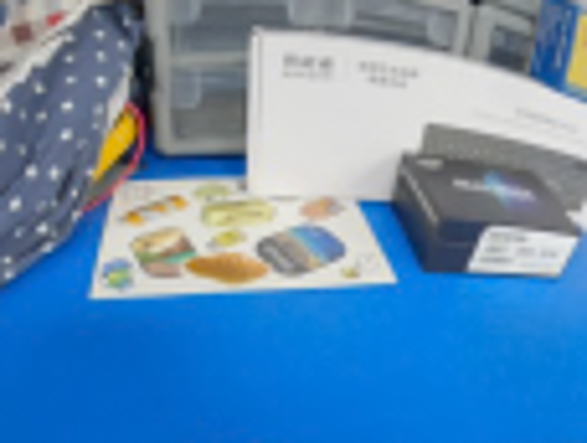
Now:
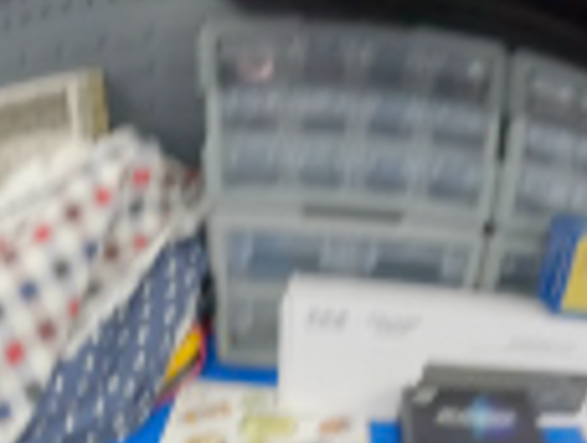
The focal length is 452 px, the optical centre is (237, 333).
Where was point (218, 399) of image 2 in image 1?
[167, 194]
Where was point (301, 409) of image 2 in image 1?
[276, 193]
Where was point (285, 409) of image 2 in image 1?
[257, 194]
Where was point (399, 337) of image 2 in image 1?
[396, 91]
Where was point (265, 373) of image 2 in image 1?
[222, 161]
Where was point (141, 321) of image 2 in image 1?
[65, 91]
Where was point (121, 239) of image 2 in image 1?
[33, 20]
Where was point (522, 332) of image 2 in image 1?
[529, 101]
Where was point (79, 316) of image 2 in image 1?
out of view
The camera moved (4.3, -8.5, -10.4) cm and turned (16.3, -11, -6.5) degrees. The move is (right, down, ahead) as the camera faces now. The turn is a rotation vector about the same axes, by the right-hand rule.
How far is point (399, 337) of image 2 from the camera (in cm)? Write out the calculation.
Same point in image 1: (396, 91)
Lens distortion: too large to triangulate
Depth by eye ≈ 40.5 cm
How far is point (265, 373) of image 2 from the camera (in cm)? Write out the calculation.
Same point in image 1: (222, 161)
Lens distortion: too large to triangulate
Depth by eye ≈ 53.5 cm
